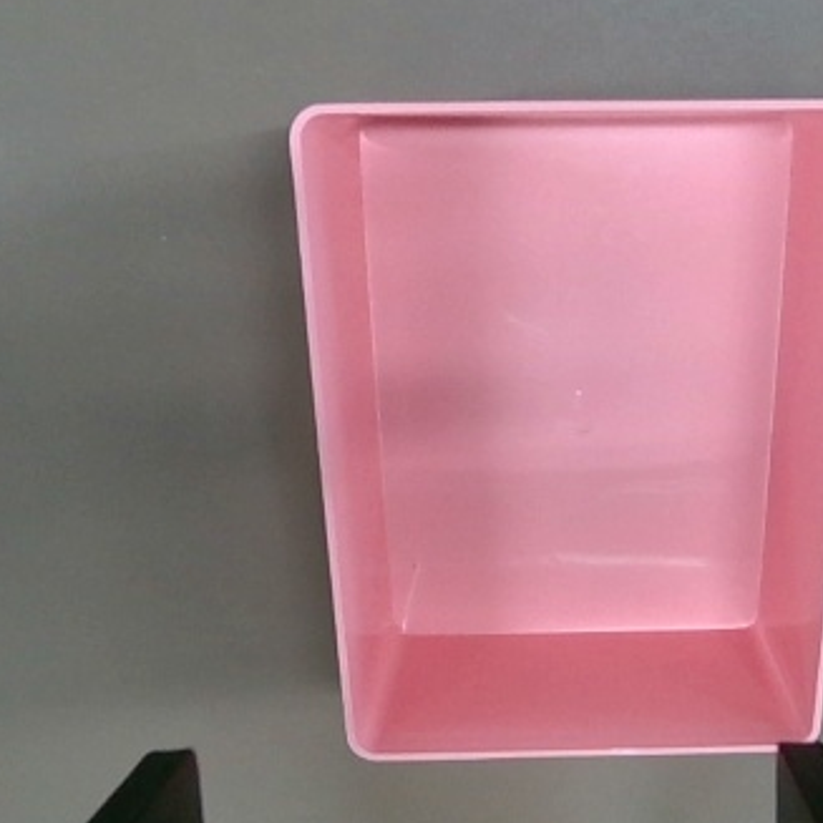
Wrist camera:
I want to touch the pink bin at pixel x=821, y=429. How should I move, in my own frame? 0.142 meters to the right, 0.014 meters up, 0.306 meters forward
